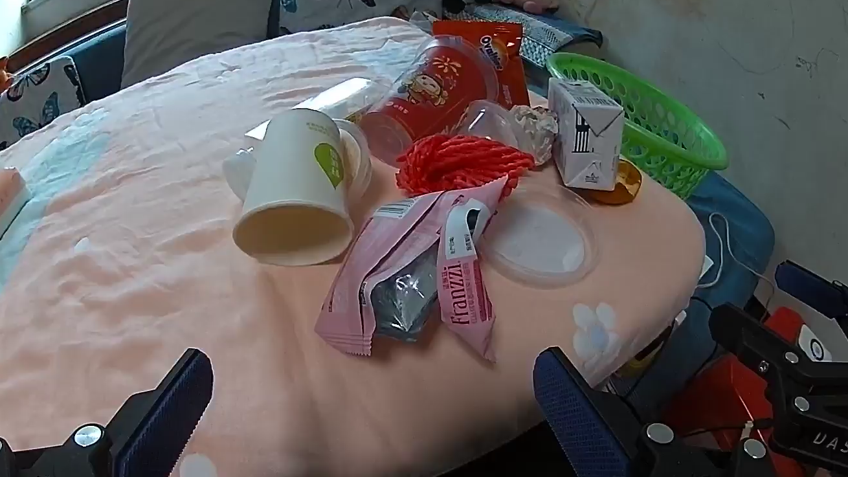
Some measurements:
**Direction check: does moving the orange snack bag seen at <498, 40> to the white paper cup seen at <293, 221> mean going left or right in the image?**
Left

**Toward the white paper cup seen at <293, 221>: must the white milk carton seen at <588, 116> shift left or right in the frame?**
Left

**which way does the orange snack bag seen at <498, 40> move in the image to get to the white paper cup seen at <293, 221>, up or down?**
Down

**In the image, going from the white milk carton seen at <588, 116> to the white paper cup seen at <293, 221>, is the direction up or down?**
Down

